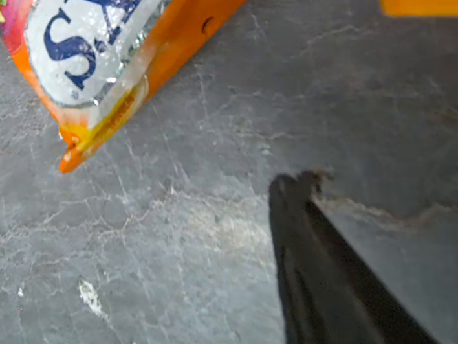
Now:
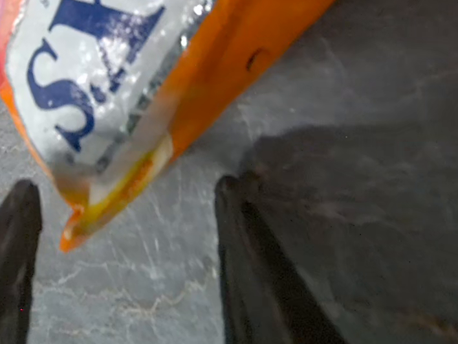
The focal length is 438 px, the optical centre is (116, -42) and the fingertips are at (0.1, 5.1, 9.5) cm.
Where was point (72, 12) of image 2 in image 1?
out of view
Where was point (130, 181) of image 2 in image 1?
[116, 113]
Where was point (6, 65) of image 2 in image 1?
[25, 31]
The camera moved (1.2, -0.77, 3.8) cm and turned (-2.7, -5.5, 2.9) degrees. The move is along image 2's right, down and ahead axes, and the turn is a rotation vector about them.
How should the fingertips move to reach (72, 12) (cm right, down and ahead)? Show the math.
Match in image 1: out of view, so can't triangulate
Estimated depth ≈ 8.6 cm
Right of the camera = (x - centre x) × depth / focal length = (72 - 116) × 8.6 / 438 = -0.9 cm
Down from the camera = (y - centre y) × depth / focal length = (12 - (-42)) × 8.6 / 438 = 1.1 cm
From the fingertips = (right, down, depth) - fingertips = (-0.9, 1.1, 8.6) - (0.1, 5.1, 9.5) = (-1.0, -4.0, -0.9) cm
If I closed now, would that point be between the fingertips? no
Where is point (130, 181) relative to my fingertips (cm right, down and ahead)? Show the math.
Match in image 1: (116, 113)
Lens distortion: small
Without the rotation = (116, 113) rotated by (2.7, 5.5, -2.9) degrees = (165, 90)
Parallax in y = 90 - 181 = -91 px
Pixels from centre = 90 - (-42) = 132 px
Depth = (focal length × move down - pixels from centre × move ahead) / parallax = (438 × (-0.77) - 132 × 3.8) / (-91) = (-337.26 - 501.6) / (-91) = -838.86 / (-91) = 9.2 cm
Right of the camera ≈ 0.3 cm
Down from the camera ≈ 4.4 cm
From the fingertips = (right, down, depth) - fingertips = (0.3, 4.4, 9.2) - (0.1, 5.1, 9.5) = (0.2, -0.7, -0.3) cm
If I closed now, would that point be between the fingertips? yes
